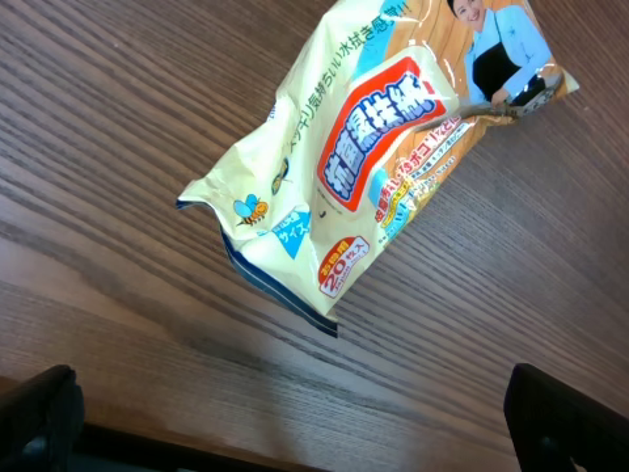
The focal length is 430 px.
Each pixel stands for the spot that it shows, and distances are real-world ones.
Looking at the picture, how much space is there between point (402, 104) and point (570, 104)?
5.64 inches

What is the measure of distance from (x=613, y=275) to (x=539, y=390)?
0.36 m

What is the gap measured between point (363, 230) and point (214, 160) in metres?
0.09

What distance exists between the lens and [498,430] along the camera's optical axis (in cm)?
41.6

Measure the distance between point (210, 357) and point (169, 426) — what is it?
6.7 cm

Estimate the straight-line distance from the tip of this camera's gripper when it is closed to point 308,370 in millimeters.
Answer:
232

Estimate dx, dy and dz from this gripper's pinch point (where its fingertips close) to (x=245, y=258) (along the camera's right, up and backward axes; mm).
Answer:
(-31, 22, -126)

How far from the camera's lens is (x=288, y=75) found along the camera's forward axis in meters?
0.21

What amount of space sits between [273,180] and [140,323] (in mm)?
134

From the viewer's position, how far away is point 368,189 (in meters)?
0.24

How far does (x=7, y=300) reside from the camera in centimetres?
23.3

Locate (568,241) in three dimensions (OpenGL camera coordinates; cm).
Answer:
(19.8, -0.5, -34.0)

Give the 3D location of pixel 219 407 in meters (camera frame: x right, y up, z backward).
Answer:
(-0.070, -0.125, -0.308)

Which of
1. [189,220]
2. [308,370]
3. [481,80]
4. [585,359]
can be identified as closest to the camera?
[481,80]

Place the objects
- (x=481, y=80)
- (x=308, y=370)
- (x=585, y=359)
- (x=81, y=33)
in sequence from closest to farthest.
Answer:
(x=81, y=33), (x=481, y=80), (x=308, y=370), (x=585, y=359)

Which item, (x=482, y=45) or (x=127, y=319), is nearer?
(x=482, y=45)

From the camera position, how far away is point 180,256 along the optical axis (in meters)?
0.25

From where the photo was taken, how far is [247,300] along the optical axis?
10.95 inches

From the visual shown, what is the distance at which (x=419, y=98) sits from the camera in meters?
0.22

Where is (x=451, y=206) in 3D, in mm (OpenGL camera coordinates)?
(93, 20, -295)

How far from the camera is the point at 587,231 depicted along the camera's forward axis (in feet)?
1.12

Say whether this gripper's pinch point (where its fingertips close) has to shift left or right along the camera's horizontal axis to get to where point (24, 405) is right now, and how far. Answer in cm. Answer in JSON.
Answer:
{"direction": "left", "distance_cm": 4.7}

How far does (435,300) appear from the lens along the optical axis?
0.33 metres

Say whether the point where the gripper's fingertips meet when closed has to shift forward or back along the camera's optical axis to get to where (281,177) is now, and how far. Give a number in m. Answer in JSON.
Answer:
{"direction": "forward", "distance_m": 0.109}

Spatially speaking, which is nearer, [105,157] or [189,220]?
[105,157]

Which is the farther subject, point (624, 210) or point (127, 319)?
point (624, 210)

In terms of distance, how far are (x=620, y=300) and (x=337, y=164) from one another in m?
0.32
